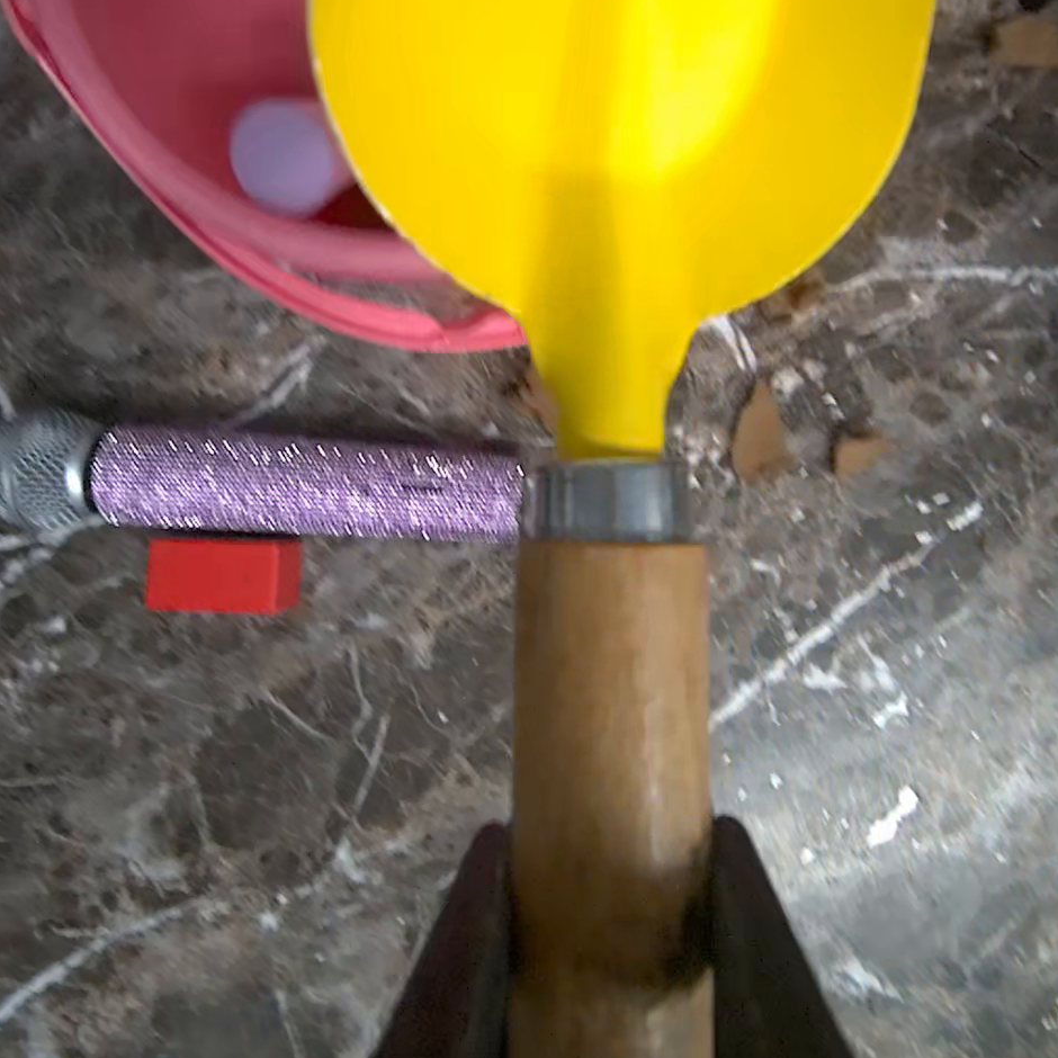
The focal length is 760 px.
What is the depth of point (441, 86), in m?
0.086
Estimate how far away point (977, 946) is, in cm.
34.3
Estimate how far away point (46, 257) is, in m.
0.374
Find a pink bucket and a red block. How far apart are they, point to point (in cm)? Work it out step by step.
Pink bucket: at (150, 0), depth ≈ 22.4 cm
Red block: at (240, 576), depth ≈ 33.0 cm
Offset across the image ≈ 18.1 cm
Depth offset = 33.0 - 22.4 = 10.6 cm
Distance = √(offset across the image² + depth offset²) = √(18.1² + 10.6²) = 21.0 cm
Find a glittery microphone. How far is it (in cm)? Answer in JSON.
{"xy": [60, 468], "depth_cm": 31.8}
